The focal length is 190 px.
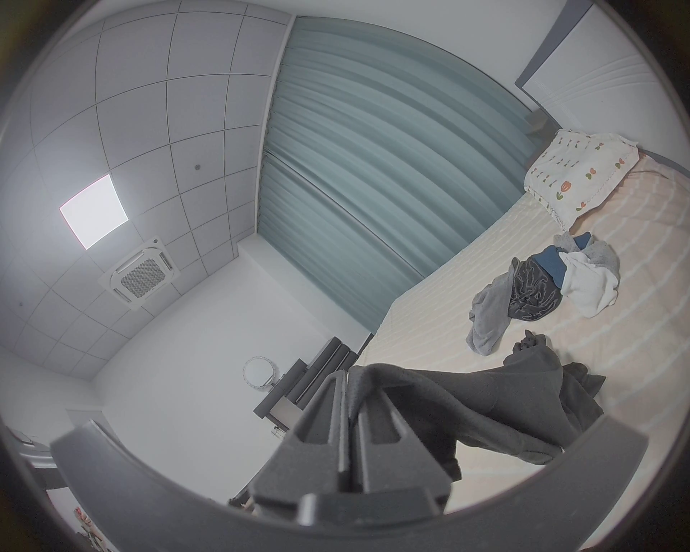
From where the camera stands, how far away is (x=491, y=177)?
3.411 ft

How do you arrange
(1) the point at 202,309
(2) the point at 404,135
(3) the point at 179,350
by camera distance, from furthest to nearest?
(1) the point at 202,309 > (3) the point at 179,350 > (2) the point at 404,135

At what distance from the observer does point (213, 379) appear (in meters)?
2.222

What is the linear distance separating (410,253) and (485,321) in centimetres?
143.0

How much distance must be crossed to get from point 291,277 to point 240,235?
3.937 feet

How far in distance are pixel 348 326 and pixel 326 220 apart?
1.789m

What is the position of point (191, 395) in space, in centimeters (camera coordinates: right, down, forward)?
(-229.4, 177.0, 197.3)

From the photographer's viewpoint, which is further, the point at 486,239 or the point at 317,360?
the point at 317,360

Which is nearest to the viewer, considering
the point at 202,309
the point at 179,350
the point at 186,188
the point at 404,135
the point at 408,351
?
the point at 408,351

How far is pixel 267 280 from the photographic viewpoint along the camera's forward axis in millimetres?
3134

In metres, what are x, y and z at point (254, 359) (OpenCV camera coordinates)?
(-1.405, 1.296, 2.600)

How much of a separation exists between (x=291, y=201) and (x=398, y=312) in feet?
6.328

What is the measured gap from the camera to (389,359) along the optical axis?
3.310ft

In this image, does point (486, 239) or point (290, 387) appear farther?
point (290, 387)

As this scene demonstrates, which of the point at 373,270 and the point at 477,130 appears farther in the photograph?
the point at 373,270

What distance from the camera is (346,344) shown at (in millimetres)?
2920

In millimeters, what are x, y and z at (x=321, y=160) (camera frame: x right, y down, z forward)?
(-237, -1210, 1747)

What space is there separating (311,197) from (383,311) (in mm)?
1809

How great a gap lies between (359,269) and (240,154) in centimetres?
212.2

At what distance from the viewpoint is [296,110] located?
1.510 m

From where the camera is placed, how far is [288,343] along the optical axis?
115.17 inches

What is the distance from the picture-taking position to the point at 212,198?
1.967m

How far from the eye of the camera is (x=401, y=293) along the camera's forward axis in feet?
7.235
